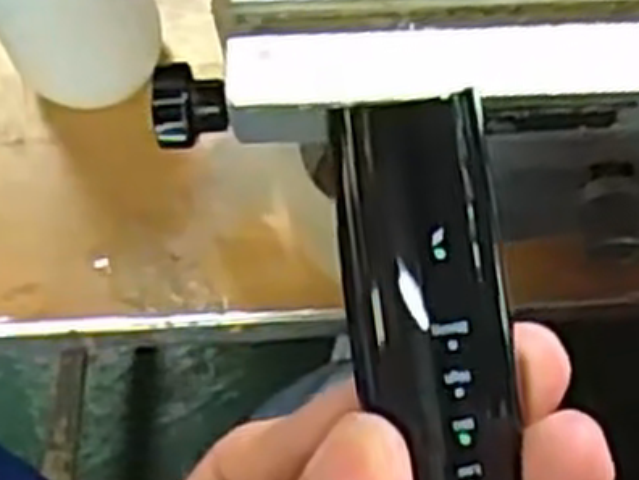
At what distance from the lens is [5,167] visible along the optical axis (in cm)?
56.1

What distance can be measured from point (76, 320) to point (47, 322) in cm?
1.1

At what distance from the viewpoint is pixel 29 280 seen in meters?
0.536

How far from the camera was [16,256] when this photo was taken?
0.541 m

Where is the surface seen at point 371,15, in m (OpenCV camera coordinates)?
(0.014, -0.058, 0.326)

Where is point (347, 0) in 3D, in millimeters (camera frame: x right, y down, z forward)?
(7, -61, 323)

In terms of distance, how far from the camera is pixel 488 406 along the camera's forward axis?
20.7 centimetres

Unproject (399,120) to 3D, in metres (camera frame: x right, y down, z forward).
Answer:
(0.013, -0.019, 0.205)

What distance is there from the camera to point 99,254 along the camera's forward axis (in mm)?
541

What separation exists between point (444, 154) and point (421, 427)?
0.148ft

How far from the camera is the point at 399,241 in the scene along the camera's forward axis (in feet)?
0.679

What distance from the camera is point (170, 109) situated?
1.133 feet

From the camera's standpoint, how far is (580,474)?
0.209 m

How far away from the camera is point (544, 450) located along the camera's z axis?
0.687 feet
